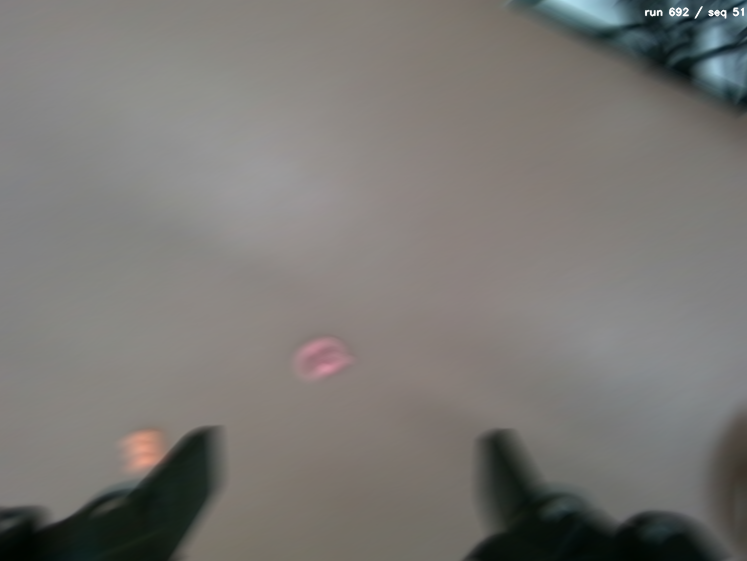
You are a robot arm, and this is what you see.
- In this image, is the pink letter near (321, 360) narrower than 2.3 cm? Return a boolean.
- false
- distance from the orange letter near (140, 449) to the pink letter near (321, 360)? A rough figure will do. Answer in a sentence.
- The distance is about 19 cm.
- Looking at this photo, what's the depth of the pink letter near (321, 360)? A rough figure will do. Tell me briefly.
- About 41 cm from the camera.
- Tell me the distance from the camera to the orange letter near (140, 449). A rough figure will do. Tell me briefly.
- Roughly 42 cm from the viewpoint.
